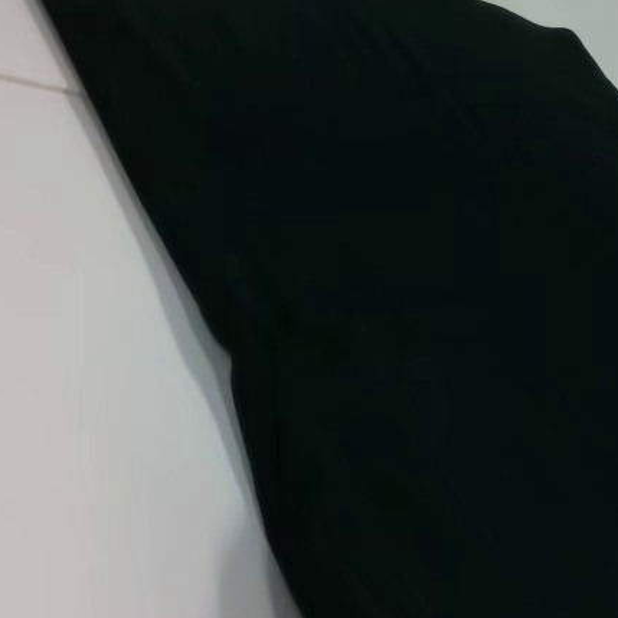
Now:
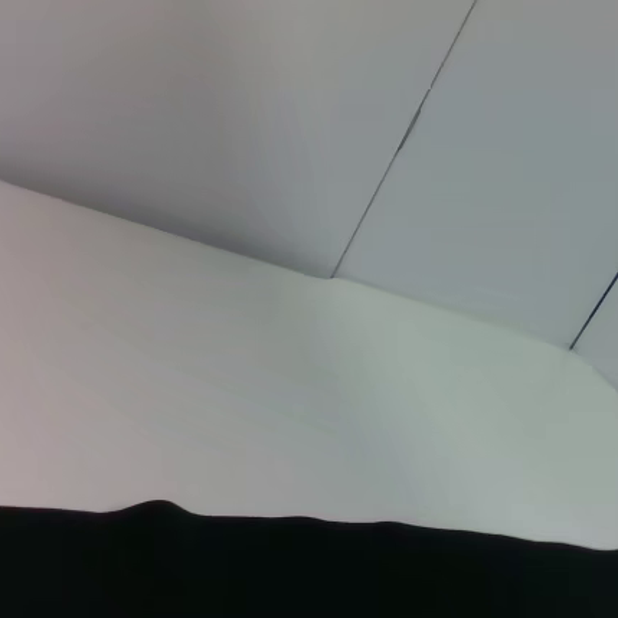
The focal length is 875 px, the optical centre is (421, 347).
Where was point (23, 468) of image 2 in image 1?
out of view
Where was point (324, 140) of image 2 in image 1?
out of view
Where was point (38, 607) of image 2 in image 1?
[244, 33]
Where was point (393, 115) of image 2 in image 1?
out of view
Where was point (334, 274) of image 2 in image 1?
out of view
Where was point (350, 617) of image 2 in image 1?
[465, 101]
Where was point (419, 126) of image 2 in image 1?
out of view
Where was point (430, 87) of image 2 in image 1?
out of view
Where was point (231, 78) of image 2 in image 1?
out of view
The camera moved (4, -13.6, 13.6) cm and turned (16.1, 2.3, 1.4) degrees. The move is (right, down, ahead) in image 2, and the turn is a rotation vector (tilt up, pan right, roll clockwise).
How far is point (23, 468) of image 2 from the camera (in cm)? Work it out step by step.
Same point in image 1: out of view, so can't triangulate
Estimated depth ≈ 43.5 cm
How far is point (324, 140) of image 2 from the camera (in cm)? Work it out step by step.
Same point in image 1: out of view, so can't triangulate
Estimated depth ≈ 85.0 cm
